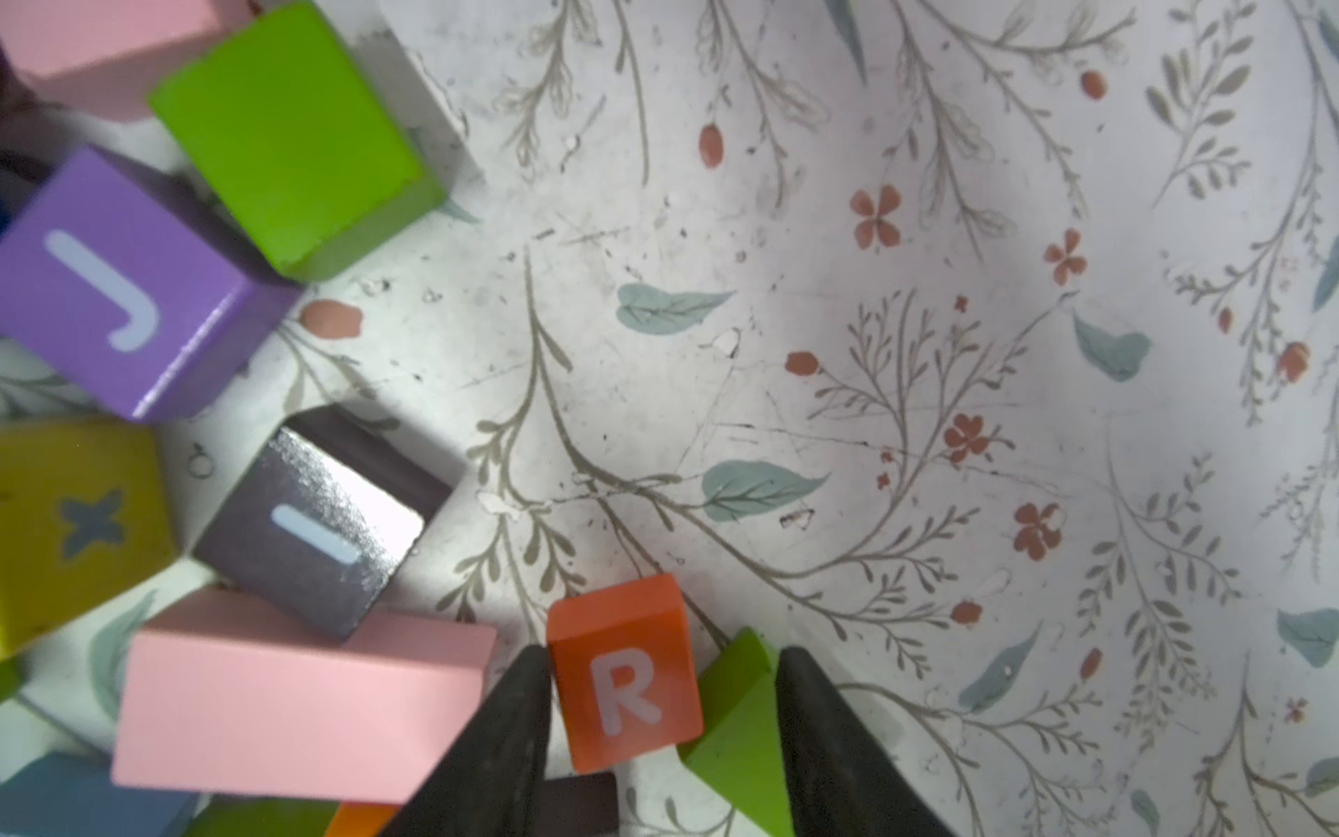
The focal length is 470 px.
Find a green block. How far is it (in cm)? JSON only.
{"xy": [276, 117], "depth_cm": 7.5}
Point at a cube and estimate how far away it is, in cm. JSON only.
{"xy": [318, 524], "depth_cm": 8.5}
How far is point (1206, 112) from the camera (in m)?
0.12
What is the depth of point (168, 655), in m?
0.08
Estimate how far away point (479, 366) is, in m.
0.10
